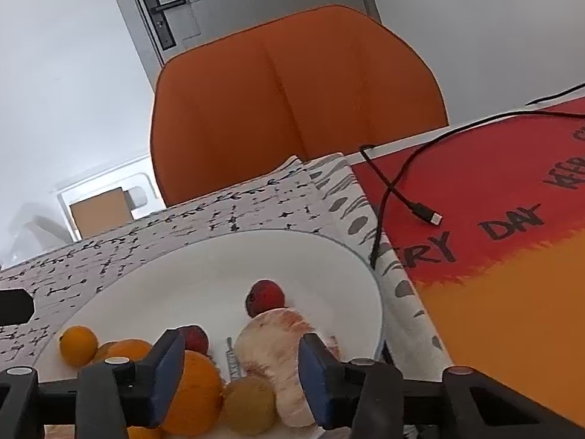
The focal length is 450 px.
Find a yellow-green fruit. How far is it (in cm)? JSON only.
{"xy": [249, 404], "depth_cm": 19.2}
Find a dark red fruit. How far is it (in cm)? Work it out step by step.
Pixel: (264, 295)
Edges: (245, 302), (282, 290)
Apparent size = sqrt((282 - 245)^2 + (302 - 290)^2) = 39 px
Physical size: about 2.3 cm
Distance from the camera = focal length * physical size / apparent size = 450 * 2.3 / 39 = 26.5 cm
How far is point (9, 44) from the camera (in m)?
1.507
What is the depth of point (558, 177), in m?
0.304
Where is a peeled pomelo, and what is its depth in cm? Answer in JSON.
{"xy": [275, 349], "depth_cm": 22.0}
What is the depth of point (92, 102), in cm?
163.8
